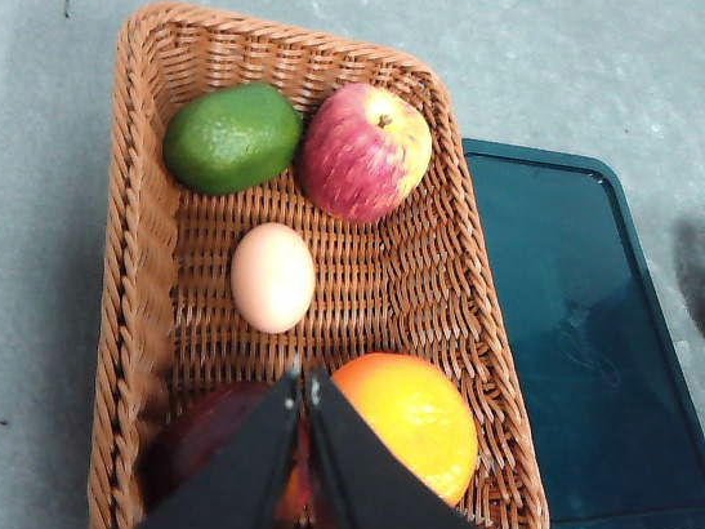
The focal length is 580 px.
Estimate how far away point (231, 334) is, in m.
0.309
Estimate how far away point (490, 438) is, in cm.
28.9
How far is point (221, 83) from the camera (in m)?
0.352
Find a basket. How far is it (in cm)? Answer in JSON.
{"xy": [402, 280], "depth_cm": 34.9}
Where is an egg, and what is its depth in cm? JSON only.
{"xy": [273, 270], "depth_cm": 29.3}
